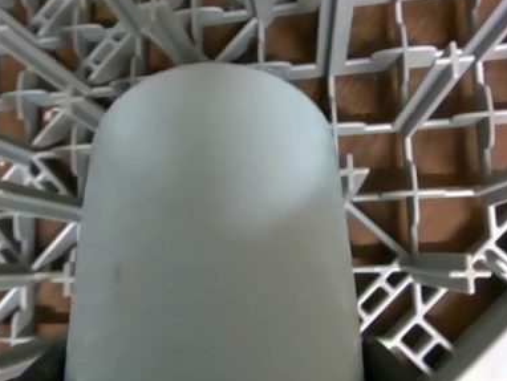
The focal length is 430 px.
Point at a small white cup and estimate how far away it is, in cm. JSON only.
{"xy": [214, 251], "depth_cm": 7.8}
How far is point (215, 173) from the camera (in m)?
0.08
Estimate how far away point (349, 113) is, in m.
0.24
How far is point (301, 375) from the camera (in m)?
0.07
